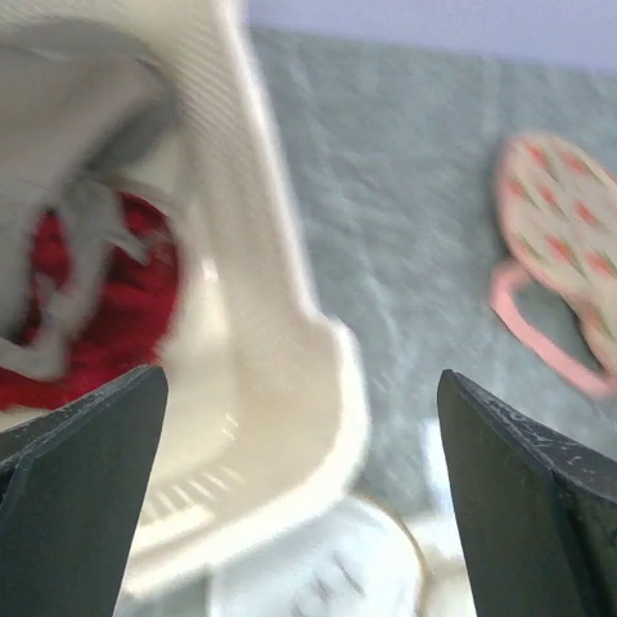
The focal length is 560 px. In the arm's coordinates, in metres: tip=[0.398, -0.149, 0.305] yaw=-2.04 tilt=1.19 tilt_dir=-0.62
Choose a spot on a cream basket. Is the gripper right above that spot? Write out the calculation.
Cream basket: pixel (295, 361)
Spot straight below the gripper: (174, 431)
Offset right in the picture ≈ 0.048 m
Offset up in the picture ≈ 0.034 m
Picture right, in the arm's axes = (cos(yaw), sin(yaw)) = (cos(-2.04), sin(-2.04)) = (-0.452, -0.892)
Picture up, in the arm's axes = (-sin(yaw), cos(yaw)) = (0.892, -0.452)
Move = offset right · picture right + offset up · picture up = 0.048 · (-0.452, -0.892) + 0.034 · (0.892, -0.452) = (0.009, -0.058) m
Target = tip + move = (0.398, -0.149) + (0.009, -0.058) = (0.407, -0.207) m
Length of the move = √(0.009² + (-0.058)²) = 0.059 m
Lined up (within 0.02 m)? 0.059 ≥ 0.02, so no
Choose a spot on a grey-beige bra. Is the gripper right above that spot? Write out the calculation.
Grey-beige bra: pixel (17, 246)
Spot straight below the gripper: (174, 431)
Offset right in the picture ≈ -0.110 m
Offset up in the picture ≈ 0.102 m
Picture right, in the arm's axes = (cos(yaw), sin(yaw)) = (cos(-2.04), sin(-2.04)) = (-0.452, -0.892)
Picture up, in the arm's axes = (-sin(yaw), cos(yaw)) = (0.892, -0.452)
Move = offset right · picture right + offset up · picture up = -0.110 · (-0.452, -0.892) + 0.102 · (0.892, -0.452) = (0.141, 0.052) m
Target = tip + move = (0.398, -0.149) + (0.141, 0.052) = (0.539, -0.097) m
Length of the move = √(0.141² + 0.052²) = 0.150 m
Lined up (within 0.02 m)? 0.150 ≥ 0.02, so no
